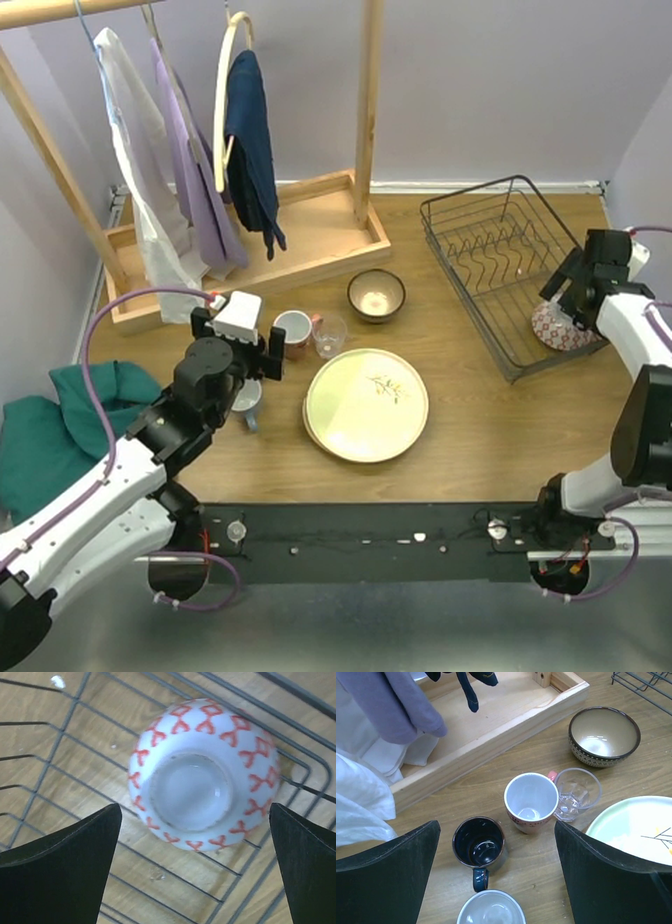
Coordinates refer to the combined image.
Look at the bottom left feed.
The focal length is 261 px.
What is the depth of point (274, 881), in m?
0.241
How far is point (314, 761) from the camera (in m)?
0.221
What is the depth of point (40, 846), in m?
0.087
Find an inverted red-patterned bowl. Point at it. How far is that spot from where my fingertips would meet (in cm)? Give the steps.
Where the fingertips would meet: pixel (194, 810), depth ≈ 14.9 cm
Inverted red-patterned bowl: pixel (203, 774), depth ≈ 15.0 cm
Ahead = object depth - fingertip depth = 15.0 - 14.9 = 0.1 cm
Right of the fingertips ≈ 0.5 cm
Down from the fingertips ≈ -2.0 cm
Distance = sqrt(ahead^2 + right^2 + down^2) = sqrt(0.1^2 + 0.5^2 + (-2.0)^2) = 2.1 cm
